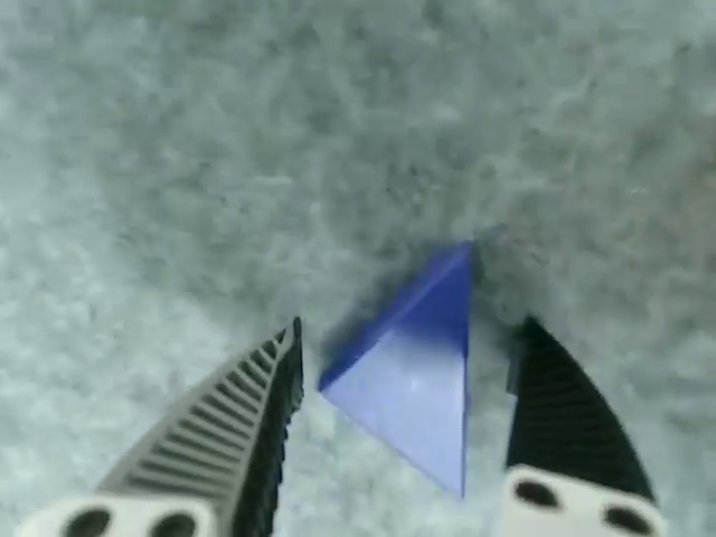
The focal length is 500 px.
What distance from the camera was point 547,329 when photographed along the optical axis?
12.7 cm

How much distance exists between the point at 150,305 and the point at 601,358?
0.12 meters

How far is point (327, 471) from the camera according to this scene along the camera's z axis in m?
0.15

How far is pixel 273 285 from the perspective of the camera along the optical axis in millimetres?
125

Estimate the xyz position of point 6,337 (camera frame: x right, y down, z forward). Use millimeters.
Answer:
(-94, 17, 135)

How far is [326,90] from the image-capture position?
107 millimetres

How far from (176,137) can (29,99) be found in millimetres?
33

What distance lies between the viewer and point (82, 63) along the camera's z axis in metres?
0.11

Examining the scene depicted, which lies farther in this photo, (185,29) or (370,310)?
(370,310)

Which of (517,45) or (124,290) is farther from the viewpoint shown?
(124,290)

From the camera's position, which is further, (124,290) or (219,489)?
(124,290)

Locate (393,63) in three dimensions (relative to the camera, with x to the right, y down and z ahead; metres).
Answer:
(0.007, -0.044, 0.105)

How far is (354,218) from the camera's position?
0.386 ft

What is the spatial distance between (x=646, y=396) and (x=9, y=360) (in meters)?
0.17

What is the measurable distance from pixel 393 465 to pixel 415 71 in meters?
0.10

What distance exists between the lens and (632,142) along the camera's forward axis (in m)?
0.11

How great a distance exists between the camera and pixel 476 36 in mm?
103
